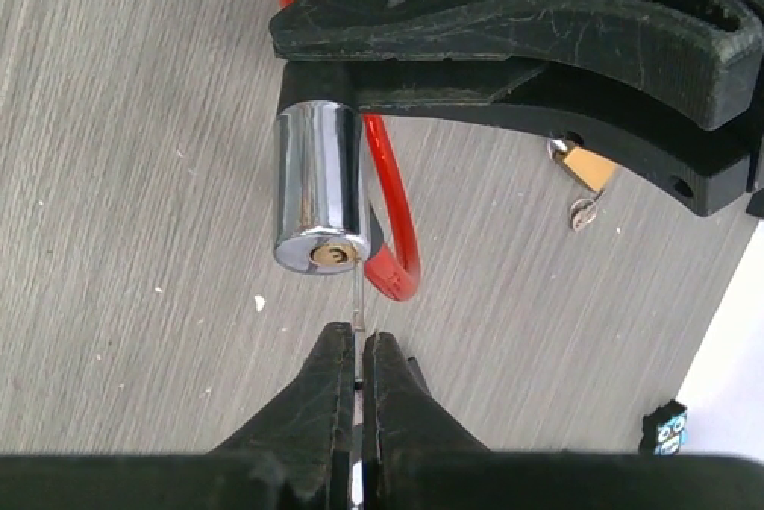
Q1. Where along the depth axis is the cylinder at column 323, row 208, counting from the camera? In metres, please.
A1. Around 0.160 m.

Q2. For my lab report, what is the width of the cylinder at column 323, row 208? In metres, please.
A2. Around 0.021 m.

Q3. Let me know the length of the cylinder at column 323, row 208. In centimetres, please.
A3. Around 4.5 cm.

